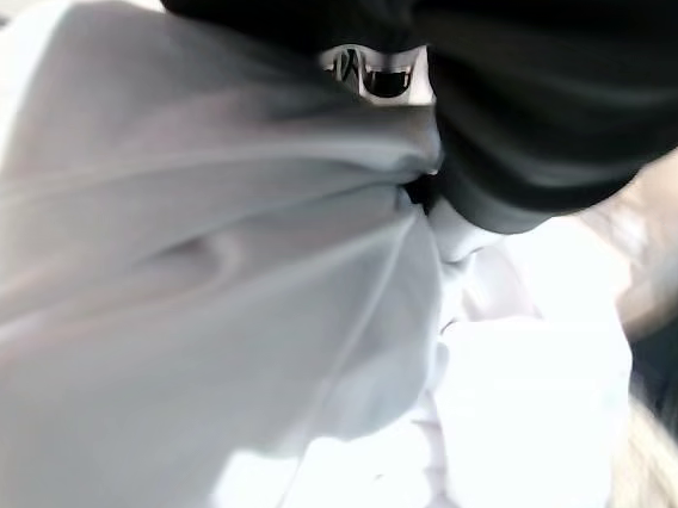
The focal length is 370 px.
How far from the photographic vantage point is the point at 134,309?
8.0 centimetres

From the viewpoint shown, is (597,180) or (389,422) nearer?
(597,180)

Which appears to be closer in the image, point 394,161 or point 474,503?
point 394,161

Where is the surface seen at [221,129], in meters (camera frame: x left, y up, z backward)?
(0.027, 0.029, -0.087)

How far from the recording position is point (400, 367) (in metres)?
0.100

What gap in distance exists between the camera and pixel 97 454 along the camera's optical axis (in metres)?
0.074

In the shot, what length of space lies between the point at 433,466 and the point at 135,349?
0.112 metres

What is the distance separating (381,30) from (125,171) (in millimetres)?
63

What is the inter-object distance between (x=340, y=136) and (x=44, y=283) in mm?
72

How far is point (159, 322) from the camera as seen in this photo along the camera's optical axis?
0.264 ft

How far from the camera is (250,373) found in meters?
0.086

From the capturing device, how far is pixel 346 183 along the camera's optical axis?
0.094 m

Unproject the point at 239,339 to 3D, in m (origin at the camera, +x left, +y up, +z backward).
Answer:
(0.023, -0.020, -0.086)

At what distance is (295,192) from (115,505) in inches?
3.02

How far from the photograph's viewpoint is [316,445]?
9.6cm

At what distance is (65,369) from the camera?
0.075 m

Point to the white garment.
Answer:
(238, 317)

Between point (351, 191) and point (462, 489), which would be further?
point (462, 489)
